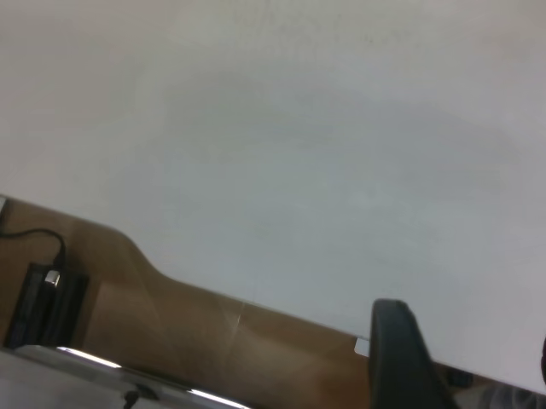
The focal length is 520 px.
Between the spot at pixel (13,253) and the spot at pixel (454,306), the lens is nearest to the spot at pixel (454,306).
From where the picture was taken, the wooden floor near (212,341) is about 150.3 centimeters away.
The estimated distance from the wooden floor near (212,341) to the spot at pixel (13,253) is 70.4 centimeters.
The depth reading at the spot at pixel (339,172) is 42.1 centimeters.
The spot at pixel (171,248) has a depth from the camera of 41.2 centimeters.
